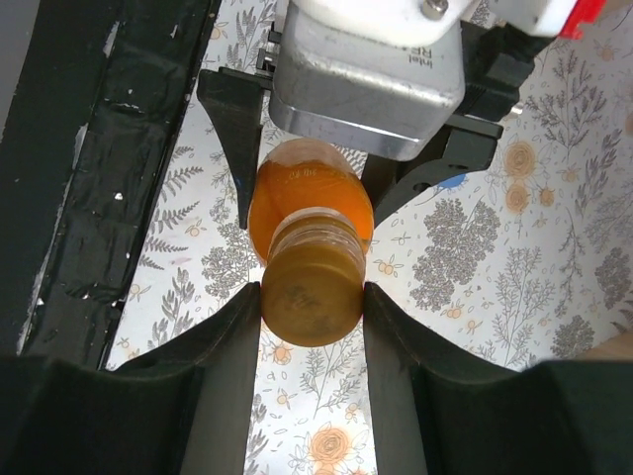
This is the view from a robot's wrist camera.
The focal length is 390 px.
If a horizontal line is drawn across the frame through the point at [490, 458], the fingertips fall above it.
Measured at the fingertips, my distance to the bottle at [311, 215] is 3.2 cm.
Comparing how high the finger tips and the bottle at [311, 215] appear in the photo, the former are lower.
